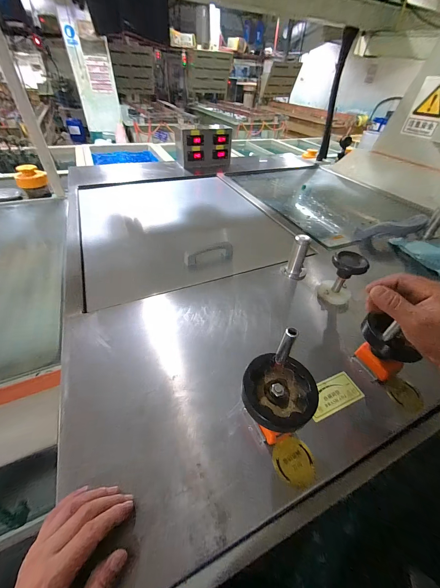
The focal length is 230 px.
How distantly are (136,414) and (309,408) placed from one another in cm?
25.9

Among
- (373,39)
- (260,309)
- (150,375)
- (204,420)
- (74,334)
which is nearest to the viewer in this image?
(204,420)

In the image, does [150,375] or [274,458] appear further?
[150,375]

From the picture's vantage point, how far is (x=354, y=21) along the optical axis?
4.388 feet

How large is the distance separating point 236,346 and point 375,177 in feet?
4.638

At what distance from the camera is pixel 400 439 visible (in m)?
0.376

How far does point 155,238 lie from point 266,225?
0.417 meters

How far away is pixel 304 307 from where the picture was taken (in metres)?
0.549

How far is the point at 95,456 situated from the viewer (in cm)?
32.4

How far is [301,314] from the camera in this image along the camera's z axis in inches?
20.87

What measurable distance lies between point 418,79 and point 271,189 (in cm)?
76.0

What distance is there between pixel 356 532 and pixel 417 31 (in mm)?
2793

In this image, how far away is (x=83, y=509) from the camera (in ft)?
0.831

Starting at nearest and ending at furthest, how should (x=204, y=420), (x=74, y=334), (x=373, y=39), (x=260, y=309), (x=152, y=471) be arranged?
1. (x=152, y=471)
2. (x=204, y=420)
3. (x=74, y=334)
4. (x=260, y=309)
5. (x=373, y=39)

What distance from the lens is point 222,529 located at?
27.6cm

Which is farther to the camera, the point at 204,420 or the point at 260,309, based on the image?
the point at 260,309

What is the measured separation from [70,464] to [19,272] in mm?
896

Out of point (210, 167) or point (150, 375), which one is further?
point (210, 167)

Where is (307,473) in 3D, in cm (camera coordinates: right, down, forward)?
(12.0, 24.6, 31.7)

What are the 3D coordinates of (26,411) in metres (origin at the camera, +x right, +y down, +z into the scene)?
(-0.459, 0.279, 0.549)

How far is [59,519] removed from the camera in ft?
0.818

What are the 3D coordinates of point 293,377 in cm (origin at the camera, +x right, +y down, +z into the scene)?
(10.5, 11.9, 32.8)

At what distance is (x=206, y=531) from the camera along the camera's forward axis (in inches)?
10.80
